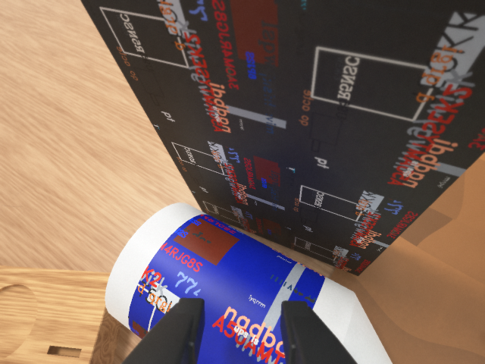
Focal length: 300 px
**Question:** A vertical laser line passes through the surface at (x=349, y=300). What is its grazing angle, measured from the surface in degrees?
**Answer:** 41

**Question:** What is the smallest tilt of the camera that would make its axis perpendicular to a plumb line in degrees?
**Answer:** 60

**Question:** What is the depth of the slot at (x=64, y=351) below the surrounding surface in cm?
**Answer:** 0.7

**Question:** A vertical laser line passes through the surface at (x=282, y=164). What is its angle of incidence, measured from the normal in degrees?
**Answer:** 90

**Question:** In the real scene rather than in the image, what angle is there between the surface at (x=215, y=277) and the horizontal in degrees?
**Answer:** 9

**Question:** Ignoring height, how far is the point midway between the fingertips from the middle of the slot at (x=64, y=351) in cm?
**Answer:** 10.5

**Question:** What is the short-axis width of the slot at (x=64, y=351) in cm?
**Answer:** 0.4

